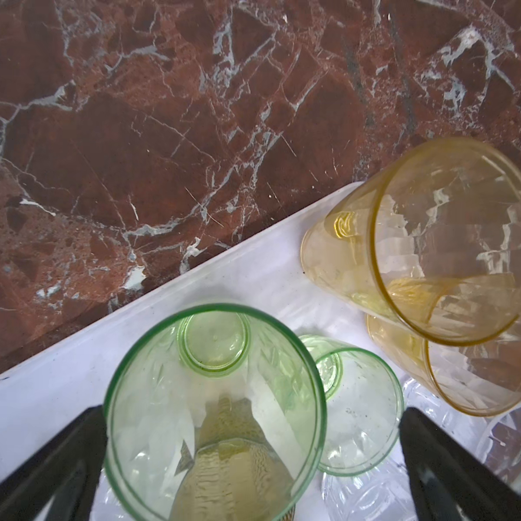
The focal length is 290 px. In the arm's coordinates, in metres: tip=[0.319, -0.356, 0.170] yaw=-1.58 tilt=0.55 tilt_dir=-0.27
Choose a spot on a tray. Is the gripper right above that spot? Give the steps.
Tray: at (21, 407)
Going straight down, the gripper lands at: (226, 334)
Offset right in the picture: about -0.156 m
Offset up in the picture: about -0.047 m
Picture right, in the arm's axes = (cos(yaw), sin(yaw)) = (cos(-1.58), sin(-1.58)) = (-0.009, -1.000)
Picture up, in the arm's axes = (-sin(yaw), cos(yaw)) = (1.000, -0.009)
Move = offset right * picture right + offset up * picture up = -0.156 * (-0.009, -1.000) + (-0.047) * (1.000, -0.009) = (-0.046, 0.156) m
New position = tip + move = (0.319, -0.356) + (-0.046, 0.156) = (0.273, -0.200) m
Length of the move = sqrt((-0.046)^2 + 0.156^2) = 0.163 m
Lined up (within 0.02 m)? 0.163 >= 0.02, so no
